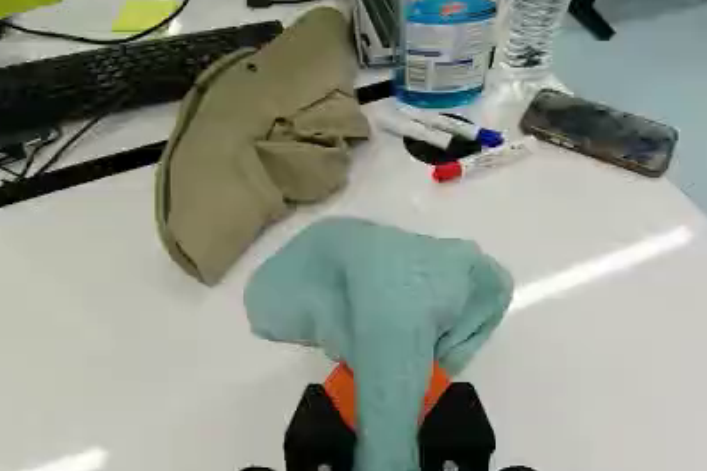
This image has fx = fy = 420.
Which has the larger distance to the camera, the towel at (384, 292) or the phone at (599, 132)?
phone
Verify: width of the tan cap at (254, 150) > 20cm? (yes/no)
yes
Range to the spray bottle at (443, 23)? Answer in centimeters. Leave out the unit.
42.7
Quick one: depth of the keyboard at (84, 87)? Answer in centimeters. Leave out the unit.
47.7
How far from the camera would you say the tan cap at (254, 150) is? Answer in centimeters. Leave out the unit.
41.3
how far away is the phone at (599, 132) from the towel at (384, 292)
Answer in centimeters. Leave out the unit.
45.2
